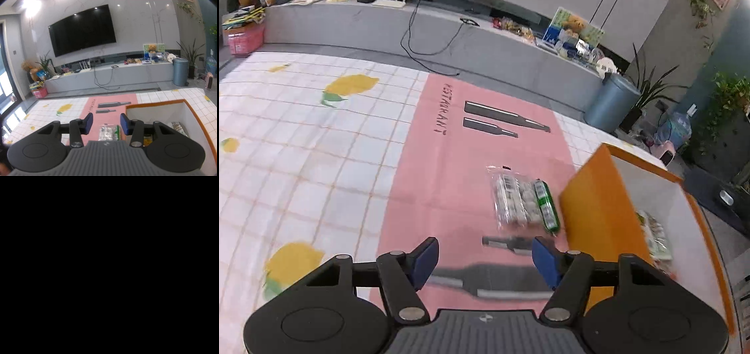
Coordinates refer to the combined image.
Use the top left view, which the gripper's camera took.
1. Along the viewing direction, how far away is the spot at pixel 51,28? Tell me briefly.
The estimated depth of the spot at pixel 51,28 from the camera is 1.440 m.
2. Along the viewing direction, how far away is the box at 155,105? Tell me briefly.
The estimated depth of the box at 155,105 from the camera is 0.291 m.
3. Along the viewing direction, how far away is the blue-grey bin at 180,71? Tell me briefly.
The estimated depth of the blue-grey bin at 180,71 from the camera is 1.149 m.
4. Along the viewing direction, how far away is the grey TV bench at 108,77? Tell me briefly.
The estimated depth of the grey TV bench at 108,77 from the camera is 1.582 m.
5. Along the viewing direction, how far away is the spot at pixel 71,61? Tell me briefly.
The estimated depth of the spot at pixel 71,61 from the camera is 1.830 m.
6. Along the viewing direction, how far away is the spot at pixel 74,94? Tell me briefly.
The estimated depth of the spot at pixel 74,94 from the camera is 1.692 m.
